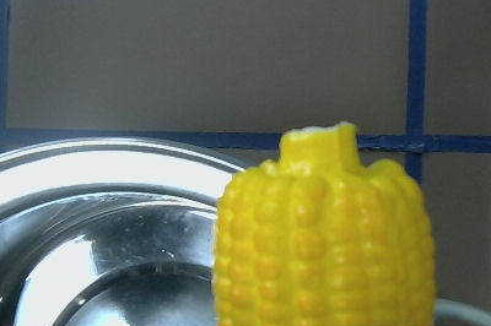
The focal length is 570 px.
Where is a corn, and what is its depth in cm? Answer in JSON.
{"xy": [325, 288], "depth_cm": 11.1}
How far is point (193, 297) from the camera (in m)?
0.295
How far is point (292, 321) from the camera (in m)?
0.113
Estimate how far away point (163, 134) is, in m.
0.332
